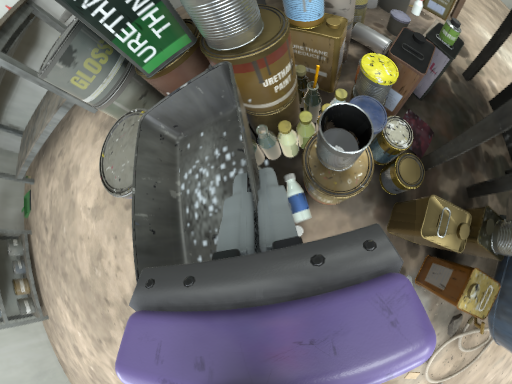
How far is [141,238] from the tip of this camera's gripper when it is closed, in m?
0.114

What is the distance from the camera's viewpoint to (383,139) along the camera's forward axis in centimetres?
41.5

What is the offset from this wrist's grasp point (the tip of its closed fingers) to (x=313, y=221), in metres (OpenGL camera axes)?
(0.163, -0.088, -0.412)

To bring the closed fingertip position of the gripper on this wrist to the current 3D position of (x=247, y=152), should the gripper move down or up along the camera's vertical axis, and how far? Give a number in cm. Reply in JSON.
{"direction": "up", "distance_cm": 2.0}

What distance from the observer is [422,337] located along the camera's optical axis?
0.027 m

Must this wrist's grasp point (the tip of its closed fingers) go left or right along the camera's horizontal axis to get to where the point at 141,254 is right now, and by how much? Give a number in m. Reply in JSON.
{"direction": "left", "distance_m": 0.102}

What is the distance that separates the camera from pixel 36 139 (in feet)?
2.611

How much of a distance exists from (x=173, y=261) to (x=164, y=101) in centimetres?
16.4

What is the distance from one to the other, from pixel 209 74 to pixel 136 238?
165 mm

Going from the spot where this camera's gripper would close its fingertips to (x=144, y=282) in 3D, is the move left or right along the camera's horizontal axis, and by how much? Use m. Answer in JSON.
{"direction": "left", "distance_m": 0.045}

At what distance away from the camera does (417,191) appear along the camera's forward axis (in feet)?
1.621

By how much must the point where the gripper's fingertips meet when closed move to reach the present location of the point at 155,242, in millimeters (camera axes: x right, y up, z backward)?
(-95, -51, -16)

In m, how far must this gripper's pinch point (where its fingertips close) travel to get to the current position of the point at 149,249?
0.113

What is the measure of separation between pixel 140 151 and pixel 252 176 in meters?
0.141

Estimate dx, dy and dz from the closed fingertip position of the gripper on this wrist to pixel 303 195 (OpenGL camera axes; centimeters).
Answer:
(12.7, -1.3, -38.9)

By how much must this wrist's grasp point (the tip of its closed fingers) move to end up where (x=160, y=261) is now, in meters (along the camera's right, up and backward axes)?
(-0.089, -0.068, -0.013)

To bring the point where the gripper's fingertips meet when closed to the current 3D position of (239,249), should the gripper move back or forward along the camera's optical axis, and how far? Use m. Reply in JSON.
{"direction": "back", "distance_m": 0.069}

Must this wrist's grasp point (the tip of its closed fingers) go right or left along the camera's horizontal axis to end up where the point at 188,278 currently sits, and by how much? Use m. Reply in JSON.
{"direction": "left", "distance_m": 0.025}

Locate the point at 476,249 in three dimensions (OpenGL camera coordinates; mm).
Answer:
(562, -147, -284)

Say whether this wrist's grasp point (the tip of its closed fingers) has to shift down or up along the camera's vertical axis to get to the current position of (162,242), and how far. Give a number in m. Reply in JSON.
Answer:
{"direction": "down", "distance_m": 0.052}
